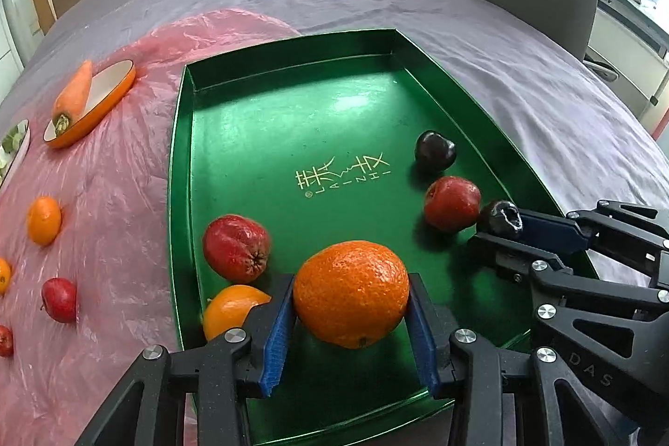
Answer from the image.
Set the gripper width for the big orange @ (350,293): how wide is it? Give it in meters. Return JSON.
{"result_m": 0.041}
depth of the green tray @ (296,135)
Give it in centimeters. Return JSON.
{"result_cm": 20.4}
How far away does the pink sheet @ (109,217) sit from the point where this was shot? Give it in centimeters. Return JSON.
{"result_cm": 15.3}
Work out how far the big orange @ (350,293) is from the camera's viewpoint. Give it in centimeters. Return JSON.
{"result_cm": 9.2}
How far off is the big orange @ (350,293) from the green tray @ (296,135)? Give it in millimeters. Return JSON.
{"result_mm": 144}
